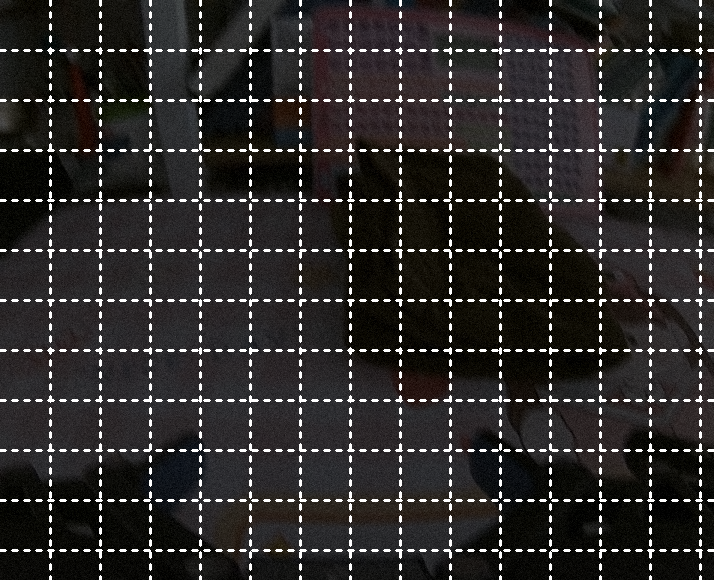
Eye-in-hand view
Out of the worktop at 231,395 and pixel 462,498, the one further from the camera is the worktop at 231,395.
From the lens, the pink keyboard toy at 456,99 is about 40.7 centimeters away.
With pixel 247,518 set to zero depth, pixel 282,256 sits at 17.9 centimeters.
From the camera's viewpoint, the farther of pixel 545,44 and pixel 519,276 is pixel 545,44.
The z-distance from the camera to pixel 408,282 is 22.7 centimeters.
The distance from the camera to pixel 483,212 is 30.3 centimeters.
